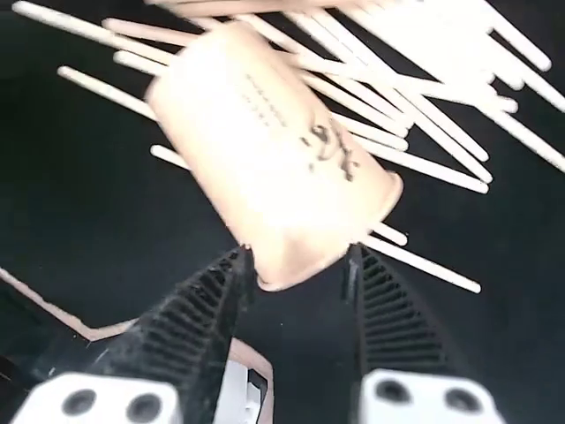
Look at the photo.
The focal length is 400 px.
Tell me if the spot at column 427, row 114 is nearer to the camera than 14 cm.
No.
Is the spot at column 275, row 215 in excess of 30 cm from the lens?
No.
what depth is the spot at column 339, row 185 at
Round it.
14 cm.
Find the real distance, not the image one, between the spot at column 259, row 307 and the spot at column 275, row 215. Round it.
10 cm.
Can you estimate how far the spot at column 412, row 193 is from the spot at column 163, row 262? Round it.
14 cm.
